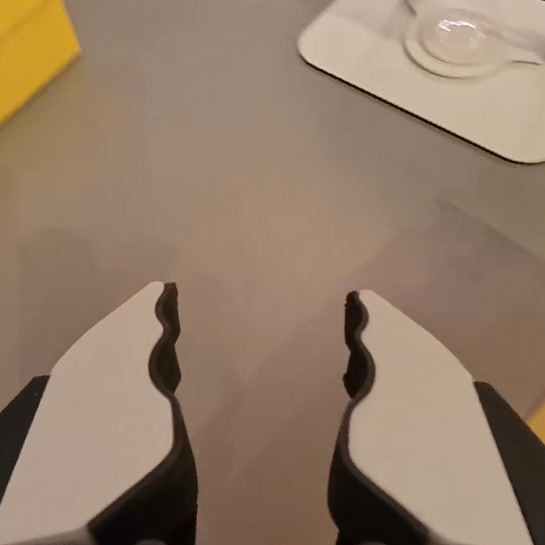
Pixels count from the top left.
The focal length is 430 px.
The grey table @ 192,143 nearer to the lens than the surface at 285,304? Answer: No
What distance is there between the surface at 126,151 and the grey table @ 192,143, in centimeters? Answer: Just about 5.3 cm.
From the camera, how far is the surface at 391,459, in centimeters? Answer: Its depth is about 7.0 cm.
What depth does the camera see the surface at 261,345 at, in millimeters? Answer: Its depth is about 272 mm.
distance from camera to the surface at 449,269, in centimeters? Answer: About 29.3 cm.
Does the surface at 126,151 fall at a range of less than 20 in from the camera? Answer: Yes
